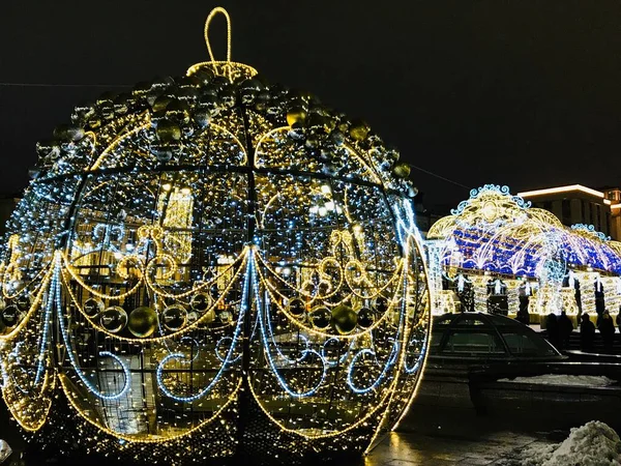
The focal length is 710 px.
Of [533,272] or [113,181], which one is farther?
[533,272]

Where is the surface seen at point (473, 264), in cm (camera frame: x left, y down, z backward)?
(-664, 129, -2900)

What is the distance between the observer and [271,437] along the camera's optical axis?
251 inches

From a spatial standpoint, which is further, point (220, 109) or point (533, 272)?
point (533, 272)

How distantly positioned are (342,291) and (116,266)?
2.27m

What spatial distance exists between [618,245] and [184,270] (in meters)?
26.2

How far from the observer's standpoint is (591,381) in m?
9.89

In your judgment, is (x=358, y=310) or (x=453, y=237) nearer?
(x=358, y=310)

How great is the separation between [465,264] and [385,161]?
22795mm

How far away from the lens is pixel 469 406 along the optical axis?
10297 mm

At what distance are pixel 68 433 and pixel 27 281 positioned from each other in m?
1.56

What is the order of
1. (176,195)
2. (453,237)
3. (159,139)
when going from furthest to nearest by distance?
(453,237), (176,195), (159,139)

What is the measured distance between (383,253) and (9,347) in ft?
14.1

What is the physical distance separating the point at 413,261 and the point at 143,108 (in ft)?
10.3

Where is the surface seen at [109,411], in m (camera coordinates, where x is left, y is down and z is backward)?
(2.23, 1.97, -7.88)

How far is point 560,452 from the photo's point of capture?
655 cm

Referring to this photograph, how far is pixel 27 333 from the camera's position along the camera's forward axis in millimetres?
6820

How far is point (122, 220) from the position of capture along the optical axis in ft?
31.6

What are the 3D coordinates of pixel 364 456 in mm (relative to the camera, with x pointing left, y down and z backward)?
(-548, 2248, -7180)

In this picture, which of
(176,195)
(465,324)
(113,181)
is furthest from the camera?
(465,324)

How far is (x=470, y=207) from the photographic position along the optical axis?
1040 inches

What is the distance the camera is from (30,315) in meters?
6.39

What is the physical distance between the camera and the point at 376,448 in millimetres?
7578
